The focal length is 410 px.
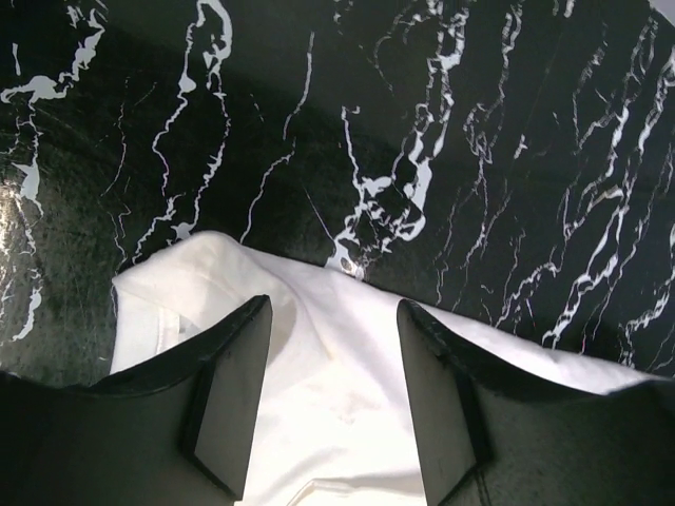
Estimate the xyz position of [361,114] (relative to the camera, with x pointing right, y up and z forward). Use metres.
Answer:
(0.012, 0.079, 0.227)

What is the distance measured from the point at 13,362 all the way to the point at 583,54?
0.384 m

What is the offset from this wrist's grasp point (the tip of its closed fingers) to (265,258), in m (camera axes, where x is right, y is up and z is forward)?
(-0.038, 0.018, 0.072)

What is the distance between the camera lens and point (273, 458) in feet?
0.826

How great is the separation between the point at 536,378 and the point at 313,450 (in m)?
0.215

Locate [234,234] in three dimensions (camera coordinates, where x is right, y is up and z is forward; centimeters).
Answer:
(-5.5, 1.2, 21.5)

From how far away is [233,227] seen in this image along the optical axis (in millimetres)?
214

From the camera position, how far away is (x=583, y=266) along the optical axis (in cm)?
34.0

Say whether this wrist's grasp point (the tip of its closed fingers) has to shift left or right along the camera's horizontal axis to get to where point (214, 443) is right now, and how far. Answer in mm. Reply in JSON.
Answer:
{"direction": "left", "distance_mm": 24}

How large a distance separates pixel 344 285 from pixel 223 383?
0.158 m

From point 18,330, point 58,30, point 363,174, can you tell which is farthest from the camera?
point 363,174

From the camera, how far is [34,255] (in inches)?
7.11

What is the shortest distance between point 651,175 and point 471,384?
37.5cm

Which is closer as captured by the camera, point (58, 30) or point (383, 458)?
point (58, 30)

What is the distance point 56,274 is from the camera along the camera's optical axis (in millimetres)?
186

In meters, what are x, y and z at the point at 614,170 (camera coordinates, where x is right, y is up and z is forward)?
(0.221, 0.069, 0.326)

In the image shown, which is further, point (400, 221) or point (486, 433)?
point (400, 221)

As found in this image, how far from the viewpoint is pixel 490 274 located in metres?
0.299

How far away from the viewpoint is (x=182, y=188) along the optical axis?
0.653ft

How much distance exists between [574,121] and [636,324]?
8.90 inches

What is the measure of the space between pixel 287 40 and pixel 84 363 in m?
0.188

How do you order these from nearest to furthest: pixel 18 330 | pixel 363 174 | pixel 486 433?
pixel 486 433 < pixel 18 330 < pixel 363 174

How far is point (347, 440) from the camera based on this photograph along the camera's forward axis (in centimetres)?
27.1

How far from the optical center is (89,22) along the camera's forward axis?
6.62 inches

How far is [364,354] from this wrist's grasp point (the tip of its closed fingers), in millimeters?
121

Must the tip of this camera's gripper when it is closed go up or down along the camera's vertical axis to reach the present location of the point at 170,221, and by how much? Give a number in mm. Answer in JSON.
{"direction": "up", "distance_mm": 36}

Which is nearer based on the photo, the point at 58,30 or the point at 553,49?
the point at 58,30
